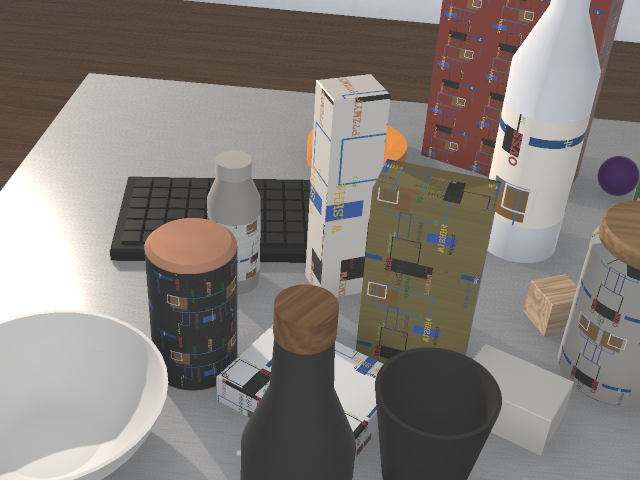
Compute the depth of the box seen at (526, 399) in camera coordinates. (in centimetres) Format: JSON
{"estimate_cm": 62.5}

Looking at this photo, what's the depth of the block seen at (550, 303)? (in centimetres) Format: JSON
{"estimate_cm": 72.1}

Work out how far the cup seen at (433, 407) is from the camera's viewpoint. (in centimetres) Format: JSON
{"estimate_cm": 61.4}

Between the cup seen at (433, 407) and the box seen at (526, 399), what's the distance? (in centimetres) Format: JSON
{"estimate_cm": 7.0}

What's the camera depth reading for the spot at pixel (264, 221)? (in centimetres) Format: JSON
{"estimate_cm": 83.5}

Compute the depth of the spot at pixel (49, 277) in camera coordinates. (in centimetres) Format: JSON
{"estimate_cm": 76.9}

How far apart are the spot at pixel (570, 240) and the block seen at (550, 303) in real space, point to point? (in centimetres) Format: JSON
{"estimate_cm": 16.0}

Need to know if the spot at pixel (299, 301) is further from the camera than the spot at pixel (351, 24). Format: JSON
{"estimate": false}

